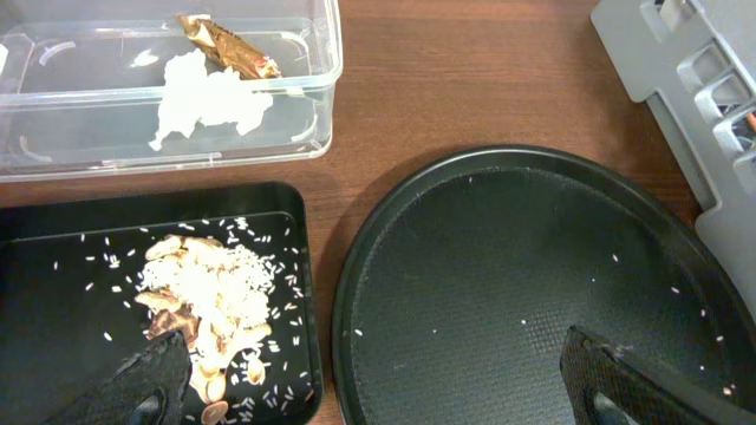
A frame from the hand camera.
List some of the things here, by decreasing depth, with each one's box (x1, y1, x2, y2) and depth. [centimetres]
- gray plastic basket: [592, 0, 756, 316], 39.9 cm
- clear plastic container: [0, 0, 343, 182], 38.6 cm
- brown crumpled wrapper: [177, 15, 281, 79], 38.4 cm
- black round tray: [332, 146, 756, 424], 33.4 cm
- black rectangular tray: [0, 183, 324, 425], 29.4 cm
- white crumpled tissue: [149, 48, 273, 151], 27.6 cm

